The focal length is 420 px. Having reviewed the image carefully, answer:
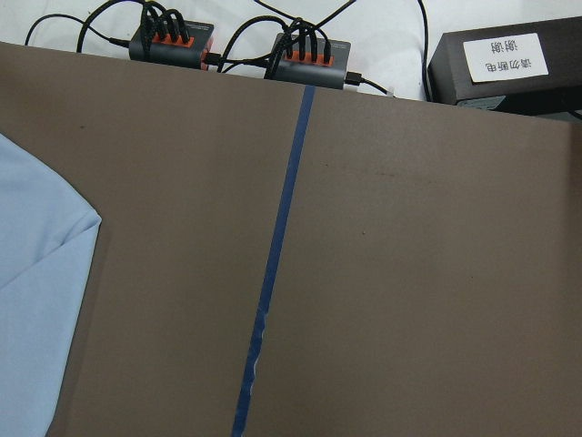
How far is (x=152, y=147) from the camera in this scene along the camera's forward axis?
1.349 feet

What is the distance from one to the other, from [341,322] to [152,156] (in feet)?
0.78

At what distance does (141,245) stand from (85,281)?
0.197ft

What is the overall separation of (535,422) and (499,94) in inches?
12.30

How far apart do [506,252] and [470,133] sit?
0.375 ft

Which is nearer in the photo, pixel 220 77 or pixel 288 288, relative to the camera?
pixel 288 288

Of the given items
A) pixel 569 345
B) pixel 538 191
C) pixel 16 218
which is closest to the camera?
pixel 569 345

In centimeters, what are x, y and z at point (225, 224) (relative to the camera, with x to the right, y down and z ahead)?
(-6.1, 0.7, 39.0)

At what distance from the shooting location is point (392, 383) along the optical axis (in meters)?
0.35

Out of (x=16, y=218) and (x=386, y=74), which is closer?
(x=16, y=218)

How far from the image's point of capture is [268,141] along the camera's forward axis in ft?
1.33

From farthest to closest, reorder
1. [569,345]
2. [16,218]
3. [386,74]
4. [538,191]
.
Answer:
[386,74]
[16,218]
[538,191]
[569,345]

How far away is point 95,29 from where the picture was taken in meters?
0.56

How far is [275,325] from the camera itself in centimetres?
36.8

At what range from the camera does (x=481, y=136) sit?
393 mm

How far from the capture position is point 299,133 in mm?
405

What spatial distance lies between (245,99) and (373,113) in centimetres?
12.5

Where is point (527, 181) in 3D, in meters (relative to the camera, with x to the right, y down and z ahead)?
(0.214, -0.032, 0.382)

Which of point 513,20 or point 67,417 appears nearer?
point 67,417

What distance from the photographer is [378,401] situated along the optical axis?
0.35 m

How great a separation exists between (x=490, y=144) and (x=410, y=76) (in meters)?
0.17

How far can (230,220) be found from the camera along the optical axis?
39.1cm

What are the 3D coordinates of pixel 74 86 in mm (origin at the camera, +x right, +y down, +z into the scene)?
(-223, -133, 430)
